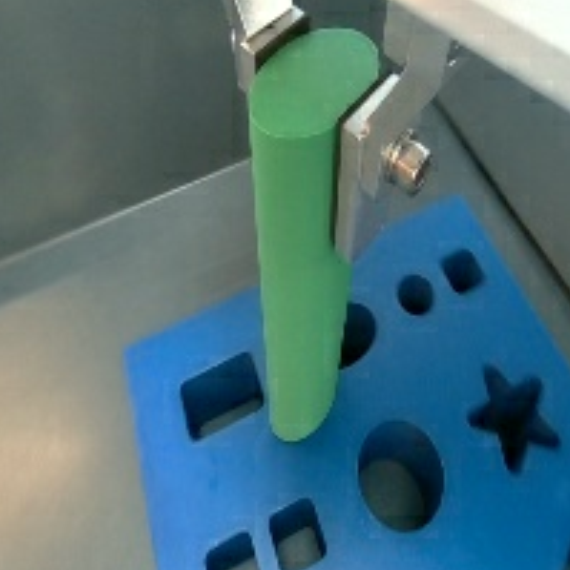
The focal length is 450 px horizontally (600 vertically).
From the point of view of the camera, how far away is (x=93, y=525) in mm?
269

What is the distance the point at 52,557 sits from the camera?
0.263 meters

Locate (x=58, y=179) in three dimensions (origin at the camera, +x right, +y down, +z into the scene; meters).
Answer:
(-0.175, -0.062, 0.347)

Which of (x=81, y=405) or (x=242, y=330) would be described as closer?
(x=242, y=330)

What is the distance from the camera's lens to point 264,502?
0.221 m

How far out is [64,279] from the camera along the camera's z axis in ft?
1.152

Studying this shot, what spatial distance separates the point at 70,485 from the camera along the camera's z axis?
0.281 m

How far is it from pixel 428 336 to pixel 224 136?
216 millimetres

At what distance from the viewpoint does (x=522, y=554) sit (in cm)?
20.3

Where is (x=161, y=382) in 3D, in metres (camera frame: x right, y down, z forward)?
(-0.069, 0.041, 0.253)

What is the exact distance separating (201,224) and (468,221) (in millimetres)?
203

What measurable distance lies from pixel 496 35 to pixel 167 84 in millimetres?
311

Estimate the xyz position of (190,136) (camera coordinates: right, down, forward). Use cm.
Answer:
(-7.8, -9.2, 36.9)

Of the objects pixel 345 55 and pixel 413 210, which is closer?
pixel 345 55

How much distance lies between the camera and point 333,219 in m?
0.131

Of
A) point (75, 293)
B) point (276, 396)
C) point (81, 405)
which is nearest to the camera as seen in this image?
point (276, 396)

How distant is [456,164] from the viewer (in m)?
0.378

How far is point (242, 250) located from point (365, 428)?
0.526 ft

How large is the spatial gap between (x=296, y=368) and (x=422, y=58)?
105mm

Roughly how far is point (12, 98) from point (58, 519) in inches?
8.37

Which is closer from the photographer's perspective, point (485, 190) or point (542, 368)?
point (542, 368)

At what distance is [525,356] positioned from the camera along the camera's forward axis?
245mm

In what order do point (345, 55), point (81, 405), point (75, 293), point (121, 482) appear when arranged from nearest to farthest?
1. point (345, 55)
2. point (121, 482)
3. point (81, 405)
4. point (75, 293)
